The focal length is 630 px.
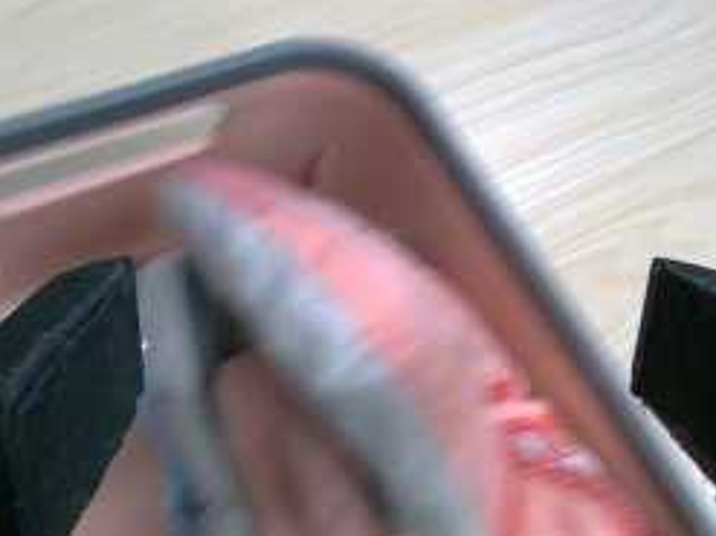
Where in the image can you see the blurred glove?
(444, 412)

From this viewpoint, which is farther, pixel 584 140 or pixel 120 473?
pixel 584 140

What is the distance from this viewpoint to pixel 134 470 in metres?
0.22

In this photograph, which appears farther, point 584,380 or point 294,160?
point 294,160

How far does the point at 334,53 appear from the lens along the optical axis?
0.20 metres

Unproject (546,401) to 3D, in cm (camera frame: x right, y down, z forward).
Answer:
(5.8, 4.1, 19.8)

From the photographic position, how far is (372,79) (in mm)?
203

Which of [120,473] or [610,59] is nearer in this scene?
[120,473]

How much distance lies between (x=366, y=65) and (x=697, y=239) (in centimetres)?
21.5

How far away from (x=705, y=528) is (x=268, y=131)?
0.575 ft

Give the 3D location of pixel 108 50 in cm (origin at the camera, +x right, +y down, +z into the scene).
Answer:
(-11.6, -10.1, 28.3)

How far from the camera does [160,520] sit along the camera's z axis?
21.4 cm

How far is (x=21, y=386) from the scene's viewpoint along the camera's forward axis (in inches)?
2.46

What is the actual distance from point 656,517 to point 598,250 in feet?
0.50

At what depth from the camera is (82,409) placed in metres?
0.07

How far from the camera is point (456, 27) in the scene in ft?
1.12

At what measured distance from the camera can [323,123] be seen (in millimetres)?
220

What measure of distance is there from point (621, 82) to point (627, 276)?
0.404 ft
